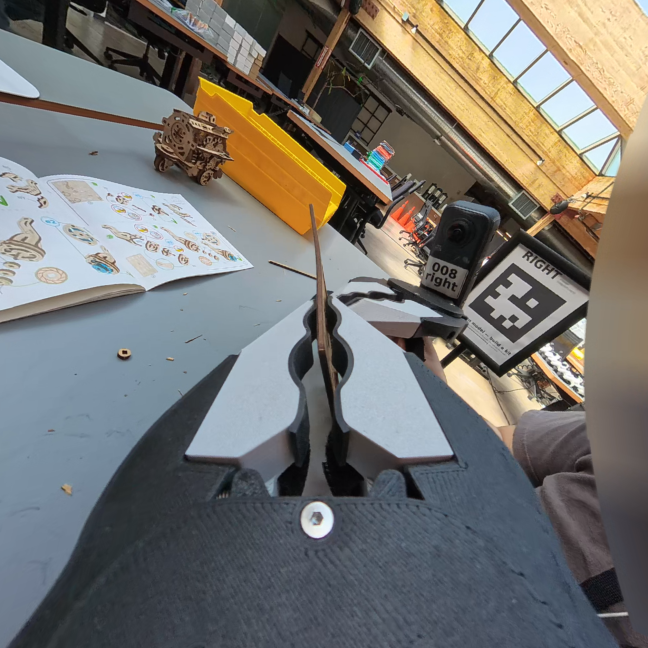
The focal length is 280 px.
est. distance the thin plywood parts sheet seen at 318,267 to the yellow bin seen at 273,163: 440 mm.
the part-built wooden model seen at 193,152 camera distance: 391 mm.
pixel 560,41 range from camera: 2971 mm.
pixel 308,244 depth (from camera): 548 mm.
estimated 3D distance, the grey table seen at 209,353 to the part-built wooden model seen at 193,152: 320 mm.
